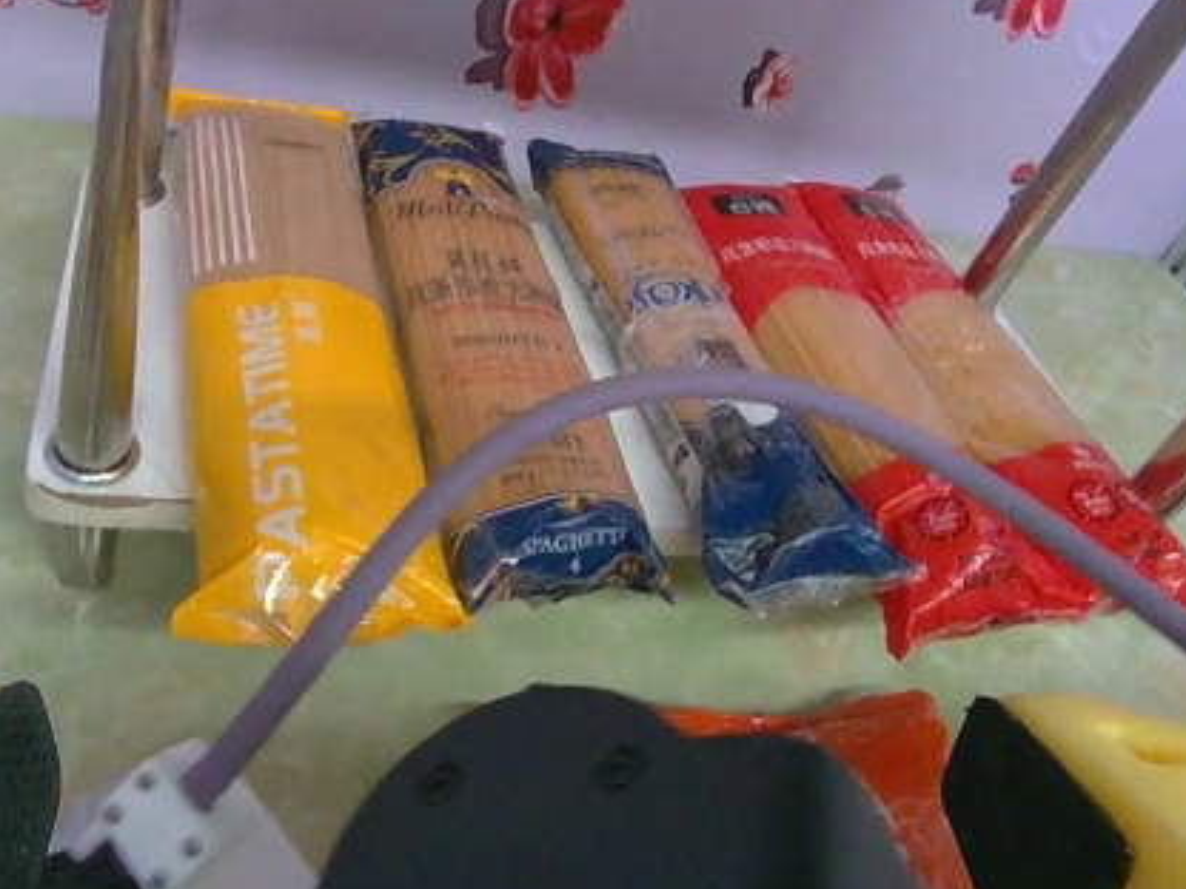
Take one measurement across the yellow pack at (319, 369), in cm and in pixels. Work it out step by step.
True size ≈ 7.8 cm
Edges: (186, 368), (400, 371)
Size in pixels = √((400 − 186)² + (371 − 368)²) = 214 px
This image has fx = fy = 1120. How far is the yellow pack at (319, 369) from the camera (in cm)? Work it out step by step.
Depth = focal length × true size ÷ size in pixels = 1120 × 7.8 ÷ 214 = 40.8 cm
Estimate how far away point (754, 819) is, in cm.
12.8
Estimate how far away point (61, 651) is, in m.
0.394
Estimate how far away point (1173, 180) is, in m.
0.870
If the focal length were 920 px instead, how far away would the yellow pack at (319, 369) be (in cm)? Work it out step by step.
Depth = focal length × true size ÷ size in pixels = 920 × 7.8 ÷ 214 = 33.5 cm
